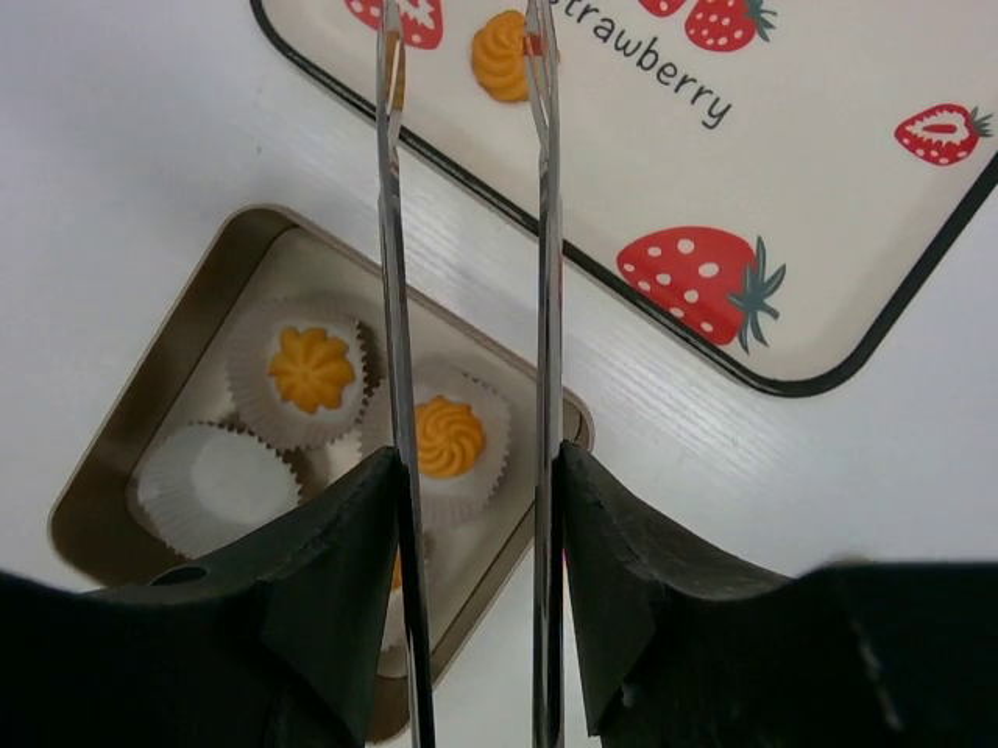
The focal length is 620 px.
[request] Say whether the strawberry-print tray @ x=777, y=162 is left of the gripper. (yes/no)
[reply] No
[request] Estimate depth: the strawberry-print tray. In m, please. Leave out the unit.
[reply] 0.304
